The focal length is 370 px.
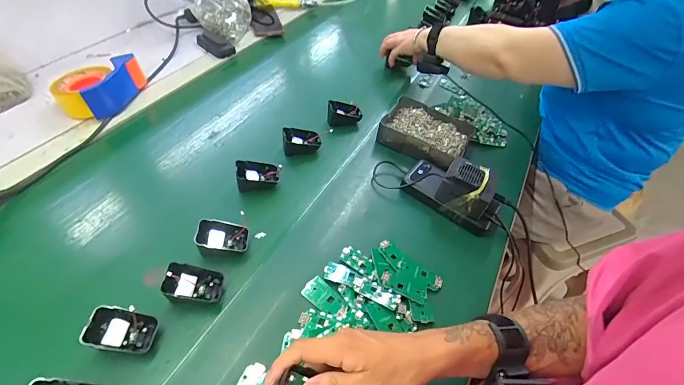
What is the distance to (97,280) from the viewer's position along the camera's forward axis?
629 millimetres

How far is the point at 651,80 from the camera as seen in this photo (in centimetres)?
64.8

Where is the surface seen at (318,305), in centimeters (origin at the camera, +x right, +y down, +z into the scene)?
(-3.1, 14.6, 47.5)

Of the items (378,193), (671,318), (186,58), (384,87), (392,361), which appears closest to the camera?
(671,318)

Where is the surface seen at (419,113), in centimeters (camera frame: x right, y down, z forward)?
(15.5, -15.9, 73.4)

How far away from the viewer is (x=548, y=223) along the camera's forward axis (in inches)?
34.06

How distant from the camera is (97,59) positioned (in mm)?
871

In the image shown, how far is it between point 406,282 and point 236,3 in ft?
2.704

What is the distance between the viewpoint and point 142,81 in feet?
2.449

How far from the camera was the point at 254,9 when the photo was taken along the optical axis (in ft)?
3.635

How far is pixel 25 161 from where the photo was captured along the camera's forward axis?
58.8 centimetres

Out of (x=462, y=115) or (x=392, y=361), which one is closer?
(x=392, y=361)

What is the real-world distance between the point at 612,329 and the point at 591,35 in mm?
550

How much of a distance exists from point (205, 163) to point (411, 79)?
0.538 meters

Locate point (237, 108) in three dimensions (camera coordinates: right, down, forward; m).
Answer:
(-0.214, -0.172, 0.753)

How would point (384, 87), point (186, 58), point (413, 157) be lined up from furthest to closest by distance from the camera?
point (384, 87) > point (186, 58) > point (413, 157)

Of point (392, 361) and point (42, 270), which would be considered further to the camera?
point (42, 270)

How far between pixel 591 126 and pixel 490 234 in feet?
1.154

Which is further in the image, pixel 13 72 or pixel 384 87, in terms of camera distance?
pixel 384 87

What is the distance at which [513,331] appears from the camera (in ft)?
1.201

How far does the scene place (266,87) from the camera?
798mm

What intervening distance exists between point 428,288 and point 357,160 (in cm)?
26.2

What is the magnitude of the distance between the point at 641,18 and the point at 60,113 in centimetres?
103.2
